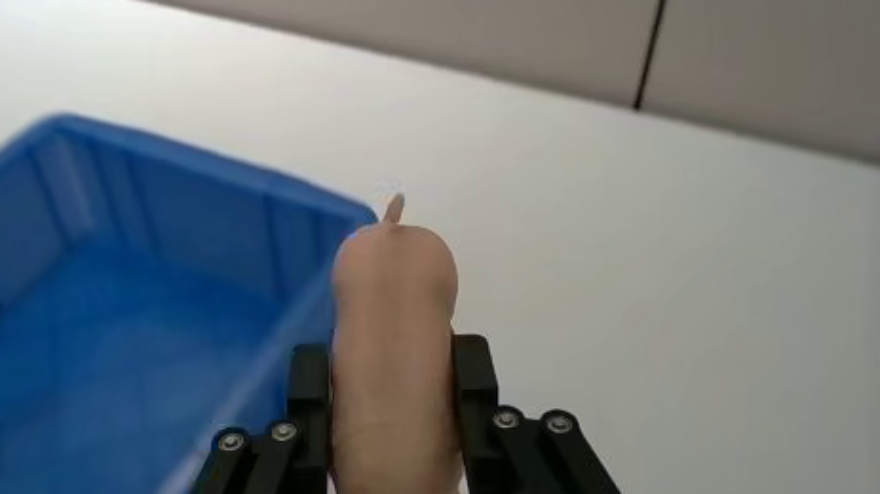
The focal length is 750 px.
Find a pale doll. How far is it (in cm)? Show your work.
Pixel: (398, 289)
Edge pixels: (333, 360), (451, 356)
Span in the image = √((451 - 333)² + (360 - 356)²) = 118 px
Real span ≈ 2.6 cm
Depth = focal length · real span / span in the image = 750 · 2.6 / 118 = 16.5 cm
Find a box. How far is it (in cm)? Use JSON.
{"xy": [143, 141], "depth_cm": 34.0}
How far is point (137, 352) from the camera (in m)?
0.334
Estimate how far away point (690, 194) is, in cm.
41.2
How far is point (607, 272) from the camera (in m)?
0.369
